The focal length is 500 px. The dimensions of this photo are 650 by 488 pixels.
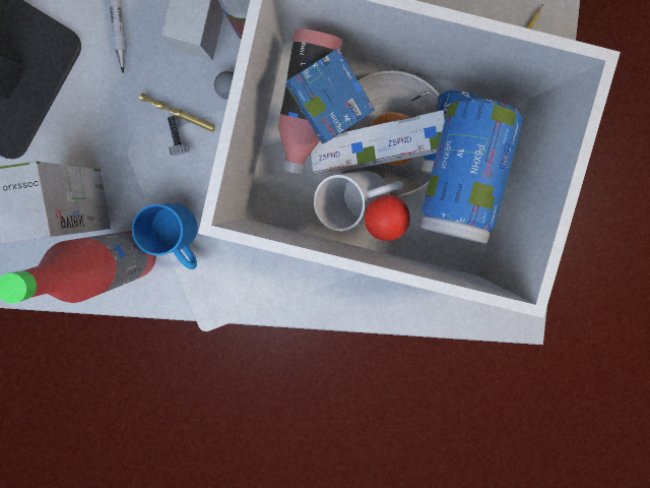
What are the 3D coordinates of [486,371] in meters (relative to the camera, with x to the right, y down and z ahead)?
(0.546, 0.430, 1.690)

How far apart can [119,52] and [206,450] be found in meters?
1.398

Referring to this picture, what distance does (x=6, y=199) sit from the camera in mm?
610

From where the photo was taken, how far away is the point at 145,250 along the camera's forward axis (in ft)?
2.314

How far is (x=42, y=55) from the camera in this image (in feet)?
2.469

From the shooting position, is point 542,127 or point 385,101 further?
point 385,101

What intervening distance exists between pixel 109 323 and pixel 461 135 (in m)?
1.485

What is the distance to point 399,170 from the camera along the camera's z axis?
0.761 meters

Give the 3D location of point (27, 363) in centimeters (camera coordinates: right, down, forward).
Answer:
(-100.8, 40.5, 170.1)

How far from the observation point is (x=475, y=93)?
75.7cm

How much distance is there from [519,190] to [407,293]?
0.226m

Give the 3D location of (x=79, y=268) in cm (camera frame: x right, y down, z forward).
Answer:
(-28.0, 2.8, 57.3)

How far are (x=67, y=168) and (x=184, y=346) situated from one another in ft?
3.658

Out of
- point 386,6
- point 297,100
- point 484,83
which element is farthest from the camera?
point 484,83

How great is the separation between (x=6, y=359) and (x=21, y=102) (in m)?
1.281

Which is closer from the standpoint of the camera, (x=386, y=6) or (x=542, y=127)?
(x=386, y=6)

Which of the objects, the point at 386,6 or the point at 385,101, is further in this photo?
the point at 385,101

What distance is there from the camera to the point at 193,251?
0.784m

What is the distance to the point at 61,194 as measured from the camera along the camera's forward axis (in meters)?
0.653

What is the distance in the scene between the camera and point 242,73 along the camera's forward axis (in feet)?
1.789

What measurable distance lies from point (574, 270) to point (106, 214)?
1.466 meters

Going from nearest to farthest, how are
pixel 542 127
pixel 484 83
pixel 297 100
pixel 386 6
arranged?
pixel 386 6
pixel 297 100
pixel 542 127
pixel 484 83

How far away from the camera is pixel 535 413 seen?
170.1cm
